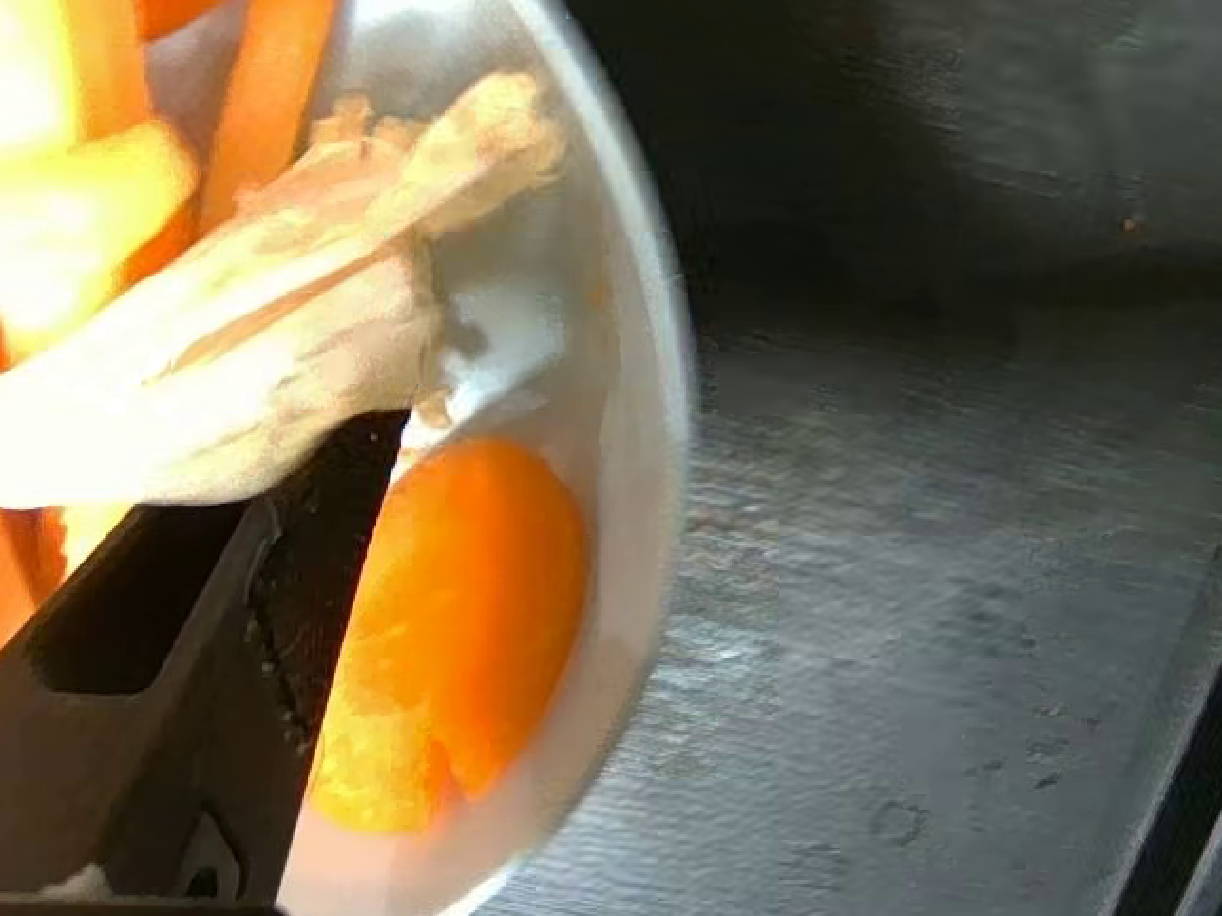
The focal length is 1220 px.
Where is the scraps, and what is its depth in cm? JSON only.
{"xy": [457, 618], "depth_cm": 11.5}
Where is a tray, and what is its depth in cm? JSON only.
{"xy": [987, 599], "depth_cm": 14.5}
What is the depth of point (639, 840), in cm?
15.6
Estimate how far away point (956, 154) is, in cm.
13.0
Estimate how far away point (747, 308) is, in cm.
13.5
